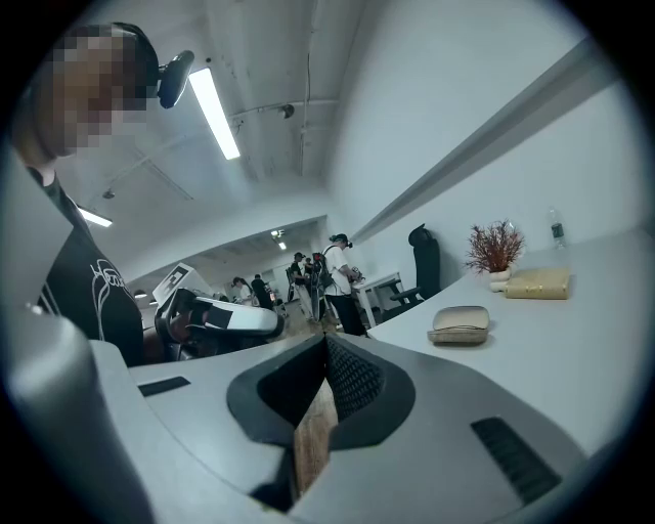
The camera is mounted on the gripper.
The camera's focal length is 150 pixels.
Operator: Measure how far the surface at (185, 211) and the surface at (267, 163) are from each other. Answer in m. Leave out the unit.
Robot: 1.95
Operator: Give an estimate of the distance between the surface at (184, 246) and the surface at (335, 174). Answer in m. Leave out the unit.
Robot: 3.10
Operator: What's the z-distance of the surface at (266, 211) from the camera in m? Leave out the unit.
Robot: 2.70
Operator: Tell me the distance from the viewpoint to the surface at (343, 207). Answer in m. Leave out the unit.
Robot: 2.56
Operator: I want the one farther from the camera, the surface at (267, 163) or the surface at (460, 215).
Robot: surface at (267, 163)
